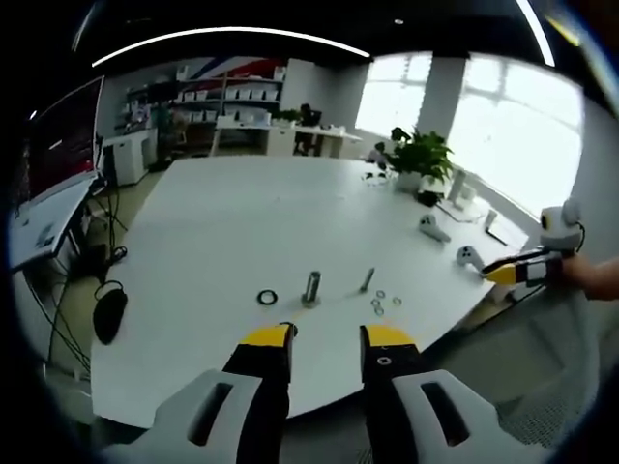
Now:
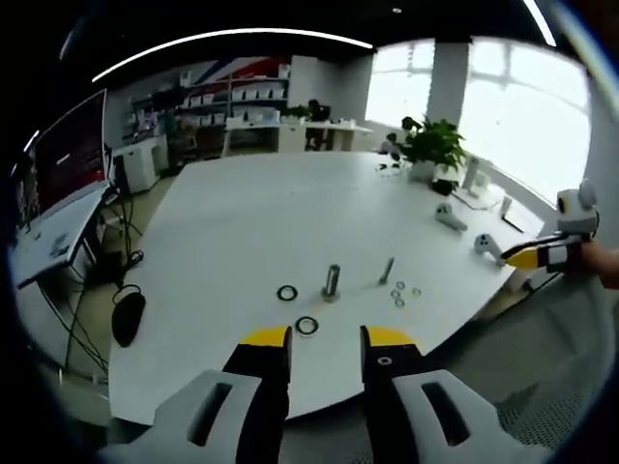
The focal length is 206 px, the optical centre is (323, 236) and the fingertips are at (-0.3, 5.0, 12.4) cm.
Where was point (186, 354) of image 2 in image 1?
[168, 355]
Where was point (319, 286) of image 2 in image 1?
[299, 292]
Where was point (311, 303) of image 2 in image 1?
[291, 308]
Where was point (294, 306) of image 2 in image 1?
[274, 311]
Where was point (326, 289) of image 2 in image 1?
[306, 295]
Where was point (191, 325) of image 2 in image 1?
[173, 326]
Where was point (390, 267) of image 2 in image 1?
[370, 276]
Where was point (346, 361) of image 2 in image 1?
[335, 364]
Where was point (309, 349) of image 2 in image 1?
[297, 353]
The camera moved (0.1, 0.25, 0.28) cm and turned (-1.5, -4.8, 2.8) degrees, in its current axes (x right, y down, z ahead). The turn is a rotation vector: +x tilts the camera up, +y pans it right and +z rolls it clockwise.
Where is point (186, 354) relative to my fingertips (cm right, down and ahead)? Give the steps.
Match in image 1: (168, 355)
Lens distortion: too large to triangulate
Depth ≈ 21.7 cm
Right of the camera ≈ -20.6 cm
Down from the camera ≈ 17.7 cm
Offset = (right, down, depth) - fingertips = (-20.6, 17.7, 21.7) - (-0.3, 5.0, 12.4) = (-20.3, 12.7, 9.3) cm
Is that point where the fingertips would close? no
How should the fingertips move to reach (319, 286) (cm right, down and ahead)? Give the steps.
Match in image 1: (299, 292)
Lens distortion: small
Without the rotation = (299, 292) rotated by (1.5, 4.8, -2.8) degrees = (319, 287)
Shift in y = 287 - 286 = 1 px, too small to triangulate
Depth ≈ 36.5 cm
Right of the camera ≈ -0.7 cm
Down from the camera ≈ 9.2 cm
Offset = (right, down, depth) - fingertips = (-0.7, 9.2, 36.5) - (-0.3, 5.0, 12.4) = (-0.4, 4.2, 24.1) cm
Is that point where the fingertips would close? no
